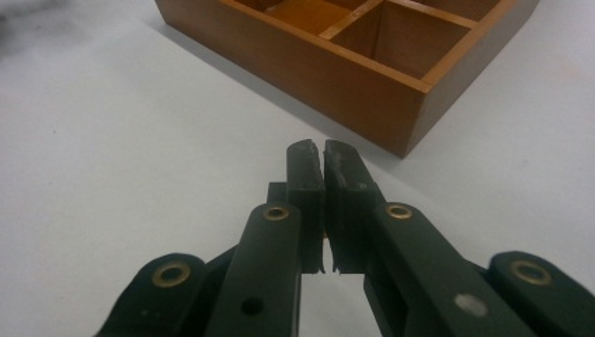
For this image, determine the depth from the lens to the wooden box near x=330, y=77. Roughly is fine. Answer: I'd say 0.18 m.
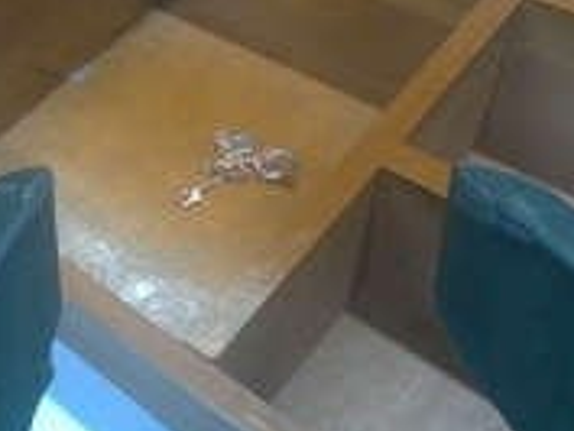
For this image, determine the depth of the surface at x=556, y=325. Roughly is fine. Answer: I'd say 0.08 m.
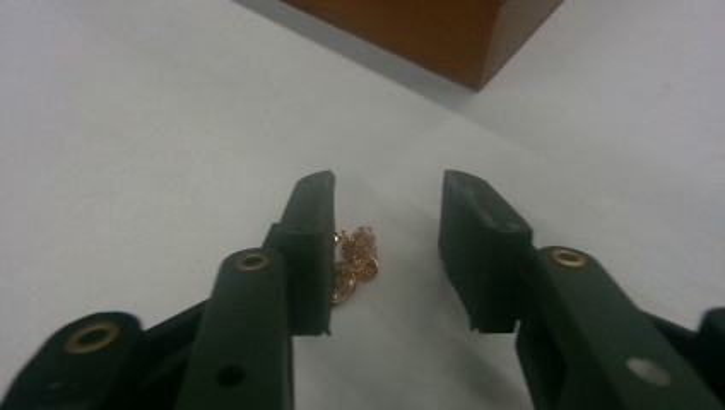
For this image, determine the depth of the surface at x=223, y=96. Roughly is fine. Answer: I'd say 0.15 m.
